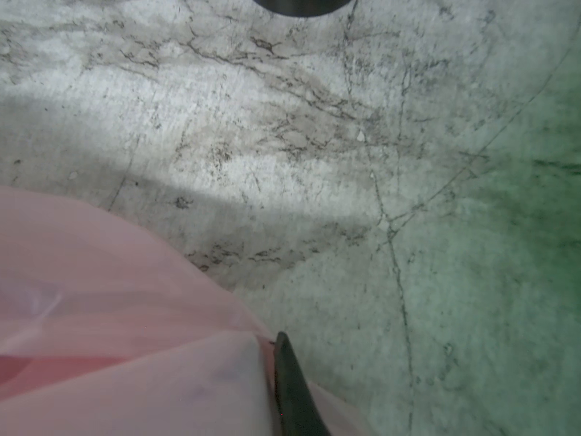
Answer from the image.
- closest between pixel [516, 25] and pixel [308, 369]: pixel [308, 369]
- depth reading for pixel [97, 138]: 13 centimeters
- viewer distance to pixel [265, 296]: 12 centimeters
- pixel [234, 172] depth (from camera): 13 centimeters
